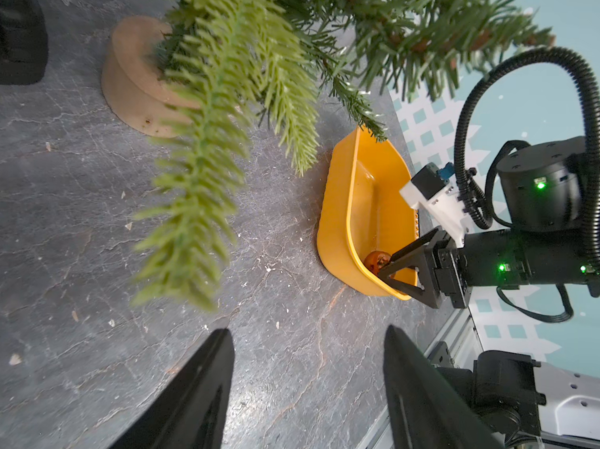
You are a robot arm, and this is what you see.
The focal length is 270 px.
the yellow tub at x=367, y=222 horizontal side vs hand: Right.
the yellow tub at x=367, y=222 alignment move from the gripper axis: Right by 11cm, down by 13cm.
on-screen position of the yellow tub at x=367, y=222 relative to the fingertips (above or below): Above.
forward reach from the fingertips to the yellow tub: 35cm.
